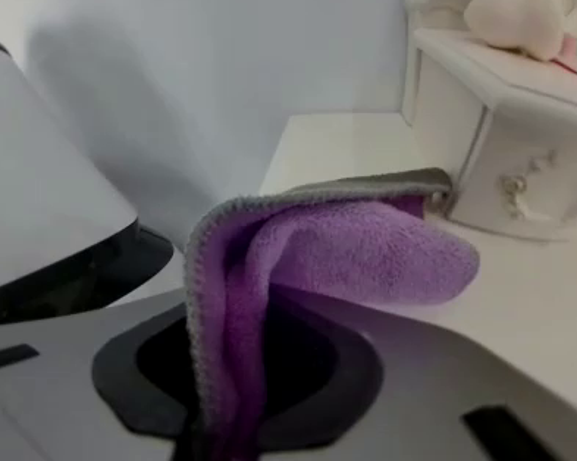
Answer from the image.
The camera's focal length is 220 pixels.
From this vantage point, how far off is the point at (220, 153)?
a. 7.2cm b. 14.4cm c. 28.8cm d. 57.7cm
c. 28.8cm
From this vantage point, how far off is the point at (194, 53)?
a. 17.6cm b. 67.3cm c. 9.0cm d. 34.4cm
a. 17.6cm
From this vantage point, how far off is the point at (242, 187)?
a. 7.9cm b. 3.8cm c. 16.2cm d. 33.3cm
d. 33.3cm
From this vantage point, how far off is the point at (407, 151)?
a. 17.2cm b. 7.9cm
a. 17.2cm
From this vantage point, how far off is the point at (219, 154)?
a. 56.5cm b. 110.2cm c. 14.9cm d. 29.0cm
d. 29.0cm
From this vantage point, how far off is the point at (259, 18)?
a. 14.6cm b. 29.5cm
a. 14.6cm
